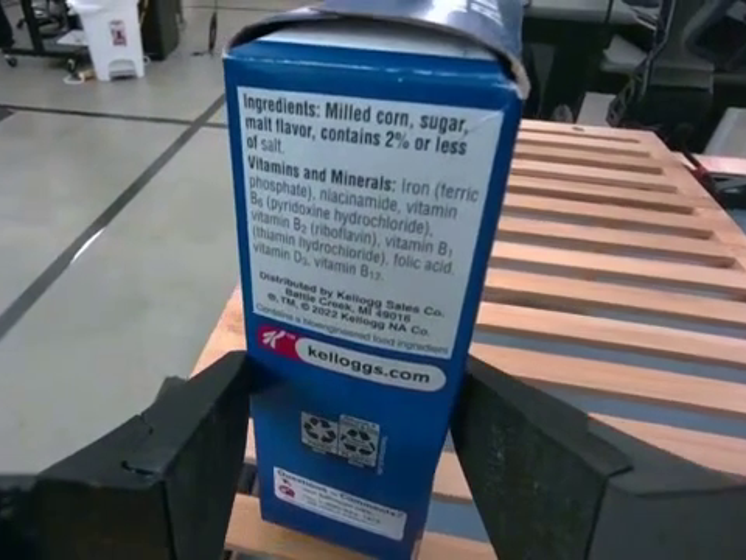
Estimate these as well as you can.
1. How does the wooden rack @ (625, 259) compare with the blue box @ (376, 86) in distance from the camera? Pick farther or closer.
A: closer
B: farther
B: farther
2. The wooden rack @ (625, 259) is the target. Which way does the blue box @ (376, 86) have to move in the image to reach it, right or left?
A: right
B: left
A: right
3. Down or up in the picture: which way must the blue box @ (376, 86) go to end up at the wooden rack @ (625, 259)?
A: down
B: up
A: down
